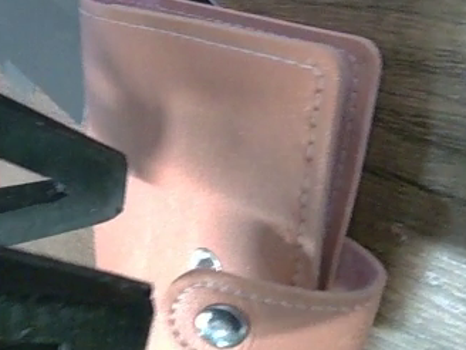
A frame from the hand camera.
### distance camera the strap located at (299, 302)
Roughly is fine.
roughly 10 cm

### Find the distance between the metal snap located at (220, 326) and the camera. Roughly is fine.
roughly 10 cm

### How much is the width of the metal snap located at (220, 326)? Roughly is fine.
roughly 1 cm

